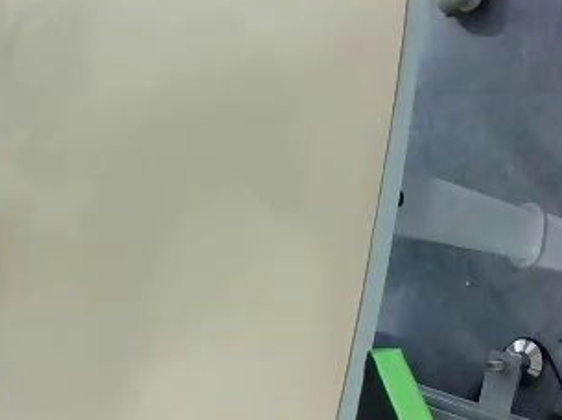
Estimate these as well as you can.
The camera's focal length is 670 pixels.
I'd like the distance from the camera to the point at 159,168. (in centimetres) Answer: 40
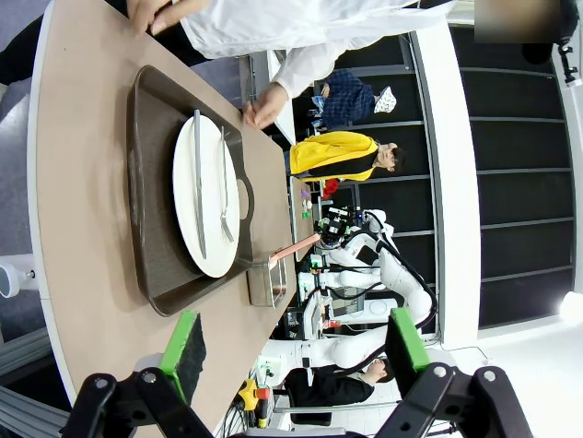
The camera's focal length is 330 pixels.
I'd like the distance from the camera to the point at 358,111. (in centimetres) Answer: 305
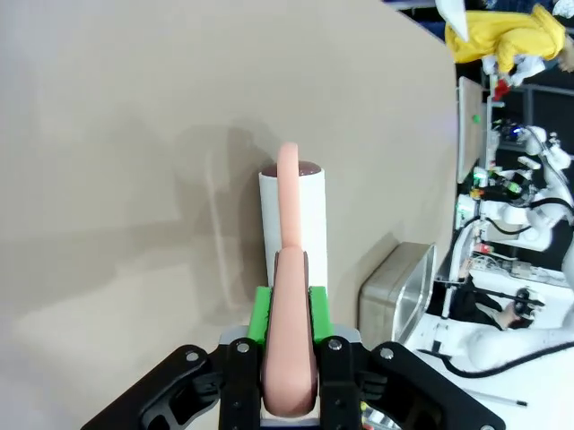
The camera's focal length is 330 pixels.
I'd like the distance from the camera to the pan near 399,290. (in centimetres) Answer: 36
